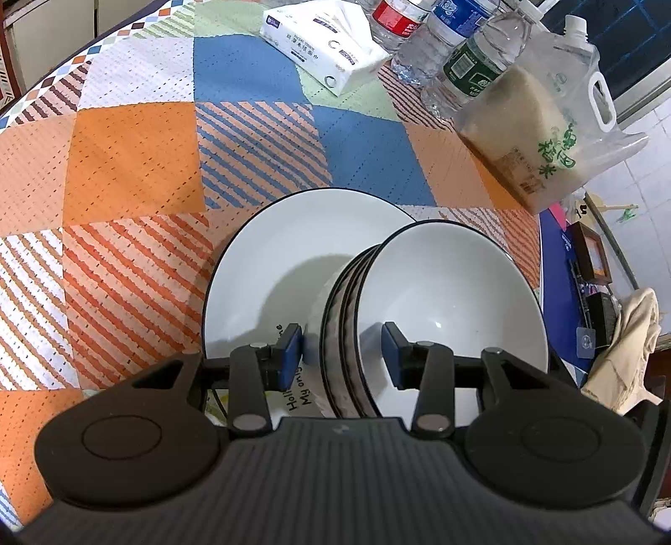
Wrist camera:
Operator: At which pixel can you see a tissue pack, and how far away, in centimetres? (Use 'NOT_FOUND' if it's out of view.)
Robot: (x=323, y=46), 28.1 cm
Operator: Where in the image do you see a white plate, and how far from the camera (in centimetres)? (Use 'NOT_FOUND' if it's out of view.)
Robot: (x=277, y=260), 18.5 cm
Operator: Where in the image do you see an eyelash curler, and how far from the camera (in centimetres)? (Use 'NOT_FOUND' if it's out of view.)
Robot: NOT_FOUND
